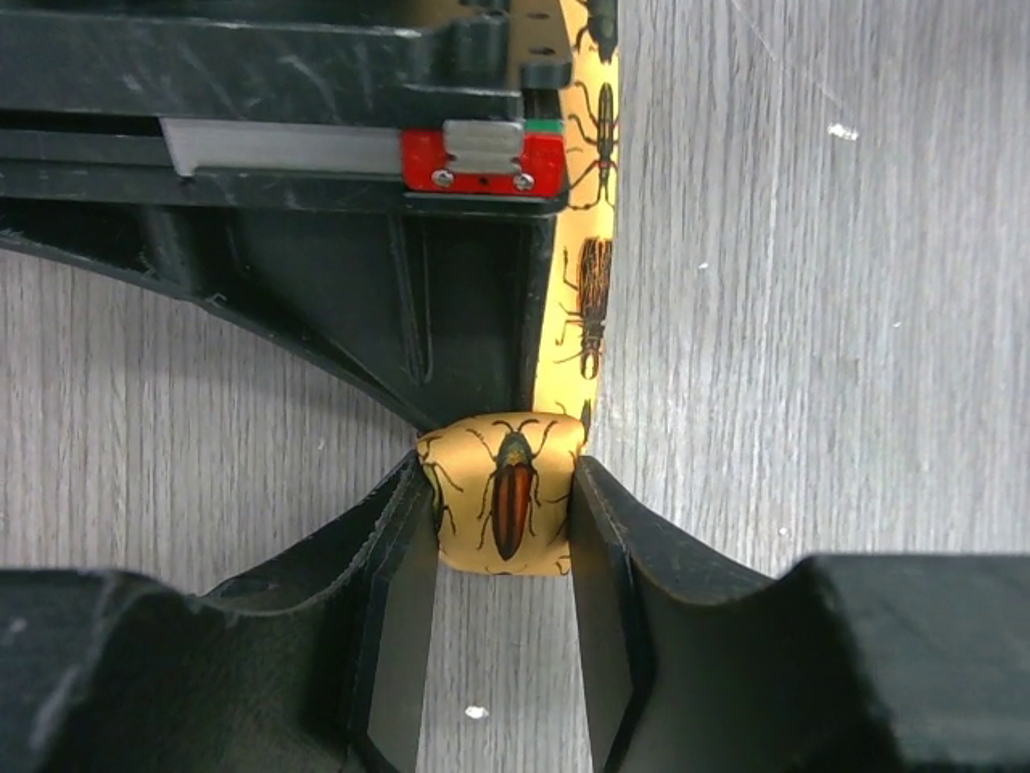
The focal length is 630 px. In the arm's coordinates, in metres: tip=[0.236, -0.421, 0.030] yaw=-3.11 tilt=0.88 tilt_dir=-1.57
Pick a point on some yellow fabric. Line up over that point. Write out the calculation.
Yellow fabric: pixel (480, 462)
Going straight down, the gripper lands at: (502, 467)
Error right in the image ≈ -0.005 m
Error up in the image ≈ 0.003 m
Image right, in the arm's axes = (cos(yaw), sin(yaw)) = (cos(-3.11), sin(-3.11)) = (-1.000, -0.032)
Image up, in the arm's axes = (-sin(yaw), cos(yaw)) = (0.032, -1.000)
Move = error right × image right + error up × image up = -0.005 × (-1.000, -0.032) + 0.003 × (0.032, -1.000) = (0.005, -0.003) m
New position = tip + move = (0.236, -0.421) + (0.005, -0.003) = (0.241, -0.424) m
Distance to move = √(0.005² + (-0.003)²) = 0.006 m
Lined up to begin with (within 0.02 m)? 0.006 < 0.02, so yes
